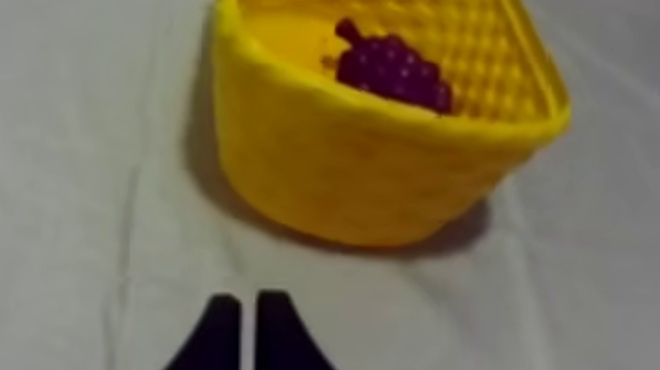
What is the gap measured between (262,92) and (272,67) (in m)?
0.014

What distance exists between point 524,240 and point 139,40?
0.270 meters

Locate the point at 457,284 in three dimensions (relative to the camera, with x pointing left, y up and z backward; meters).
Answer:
(-0.069, -0.054, -0.345)

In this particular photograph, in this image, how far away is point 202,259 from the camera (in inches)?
11.95

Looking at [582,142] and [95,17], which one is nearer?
[95,17]

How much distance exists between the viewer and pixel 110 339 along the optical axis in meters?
0.261

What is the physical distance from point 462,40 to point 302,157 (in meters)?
0.193

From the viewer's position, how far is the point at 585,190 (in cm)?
44.2

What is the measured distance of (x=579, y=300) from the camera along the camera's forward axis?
1.207 ft

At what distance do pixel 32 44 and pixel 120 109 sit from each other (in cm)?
7.7

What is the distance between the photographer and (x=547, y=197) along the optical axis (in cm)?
42.2

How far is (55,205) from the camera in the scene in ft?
0.964

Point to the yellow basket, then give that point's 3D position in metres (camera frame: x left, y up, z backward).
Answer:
[362,175], at (-0.014, 0.004, -0.283)

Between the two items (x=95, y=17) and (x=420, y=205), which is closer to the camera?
(x=420, y=205)

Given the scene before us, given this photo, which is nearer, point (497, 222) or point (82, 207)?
point (82, 207)

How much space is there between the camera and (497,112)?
36.3 cm

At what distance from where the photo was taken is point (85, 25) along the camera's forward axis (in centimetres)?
38.1

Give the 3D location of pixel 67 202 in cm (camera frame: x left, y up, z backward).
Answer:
(12.7, -0.9, -29.7)
